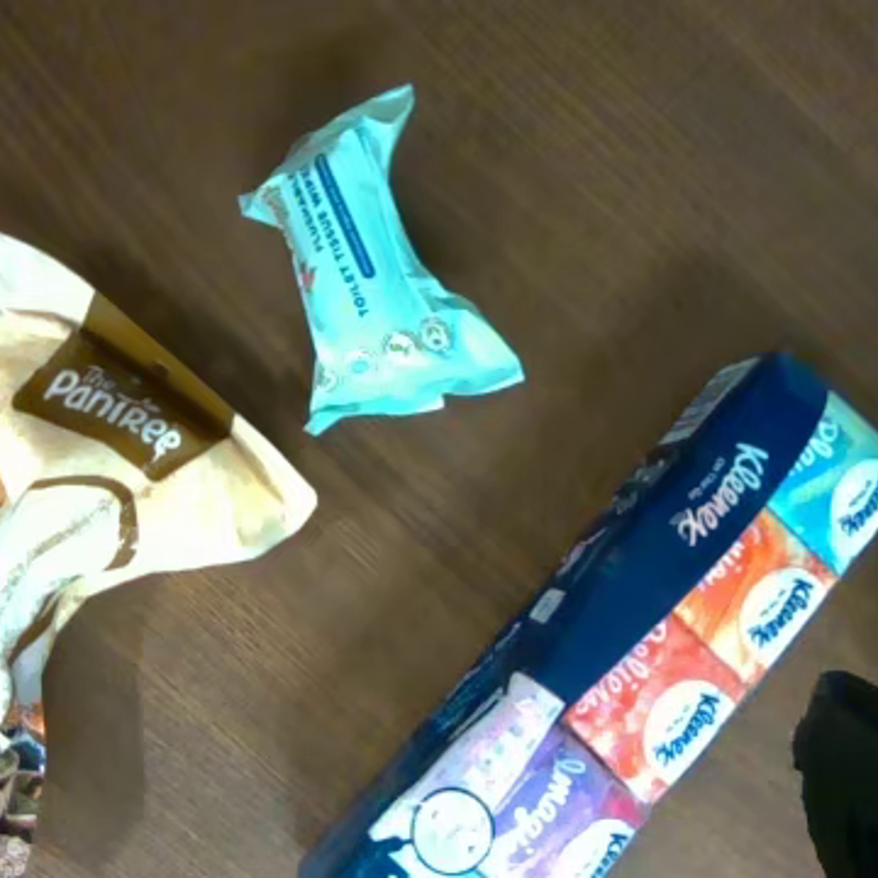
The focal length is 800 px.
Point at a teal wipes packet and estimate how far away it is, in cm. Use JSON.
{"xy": [376, 264], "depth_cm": 28.2}
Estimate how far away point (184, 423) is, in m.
0.284
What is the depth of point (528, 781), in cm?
26.0
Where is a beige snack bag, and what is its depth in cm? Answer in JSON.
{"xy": [76, 476], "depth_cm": 26.2}
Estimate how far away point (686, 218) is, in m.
0.357
